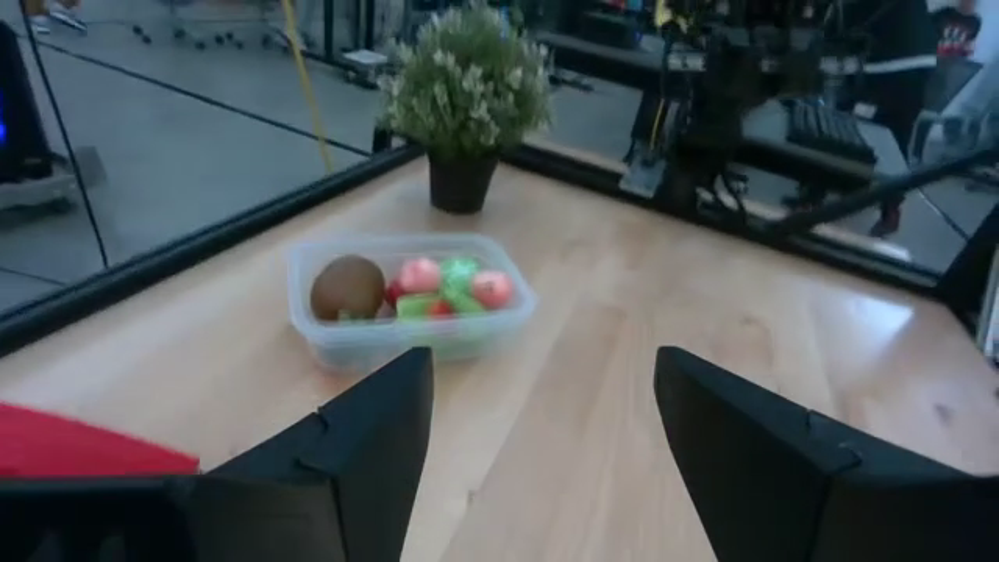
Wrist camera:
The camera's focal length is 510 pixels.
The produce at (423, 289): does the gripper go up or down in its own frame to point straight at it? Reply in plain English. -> To aim directly at the produce at (423, 289), the end effector must shift, in its own frame, down.
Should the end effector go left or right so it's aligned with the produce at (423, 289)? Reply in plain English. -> The produce at (423, 289) is positioned to the gripper's left.
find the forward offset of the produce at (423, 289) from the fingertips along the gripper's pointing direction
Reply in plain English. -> Counting only the direction the gripper points, the produce at (423, 289) is ahead of the jaw tips by 26.0cm.
